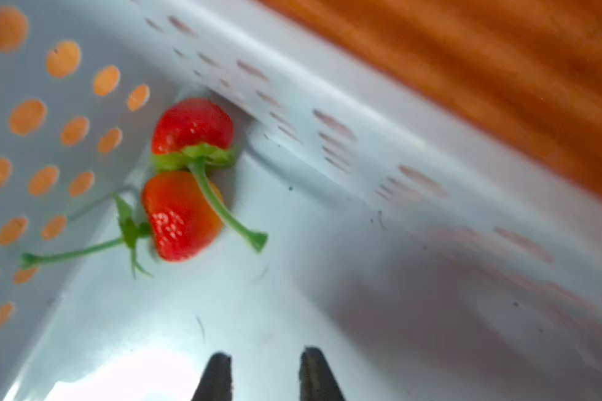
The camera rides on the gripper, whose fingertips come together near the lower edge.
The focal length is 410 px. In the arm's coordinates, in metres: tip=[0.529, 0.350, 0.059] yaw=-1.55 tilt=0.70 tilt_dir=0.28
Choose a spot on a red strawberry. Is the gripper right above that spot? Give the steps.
Red strawberry: at (183, 220)
Spot straight below the gripper: (293, 340)
Gap right in the picture ≈ -0.030 m
Gap up in the picture ≈ 0.034 m
Picture right, in the arm's axes = (cos(yaw), sin(yaw)) = (cos(-1.55), sin(-1.55)) = (0.021, -1.000)
Picture up, in the arm's axes = (-sin(yaw), cos(yaw)) = (1.000, 0.021)
Move = gap right · picture right + gap up · picture up = -0.030 · (0.021, -1.000) + 0.034 · (1.000, 0.021) = (0.033, 0.031) m
Goal = tip + move = (0.529, 0.350) + (0.033, 0.031) = (0.562, 0.381) m
Distance to move = √(0.033² + 0.031²) = 0.045 m
Lined up (within 0.02 m)? 0.045 ≥ 0.02, so no
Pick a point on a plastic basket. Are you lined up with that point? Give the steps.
Plastic basket: at (564, 371)
Spot straight below the gripper: (293, 340)
Gap right in the picture ≈ 0.073 m
Gap up in the picture ≈ -0.003 m
Picture right, in the arm's axes = (cos(yaw), sin(yaw)) = (cos(-1.55), sin(-1.55)) = (0.021, -1.000)
Picture up, in the arm's axes = (-sin(yaw), cos(yaw)) = (1.000, 0.021)
Move = gap right · picture right + gap up · picture up = 0.073 · (0.021, -1.000) + (-0.003) · (1.000, 0.021) = (-0.001, -0.073) m
Goal = tip + move = (0.529, 0.350) + (-0.001, -0.073) = (0.528, 0.277) m
Distance to move = √((-0.001)² + (-0.073)²) = 0.073 m
Lined up (within 0.02 m)? 0.073 ≥ 0.02, so no
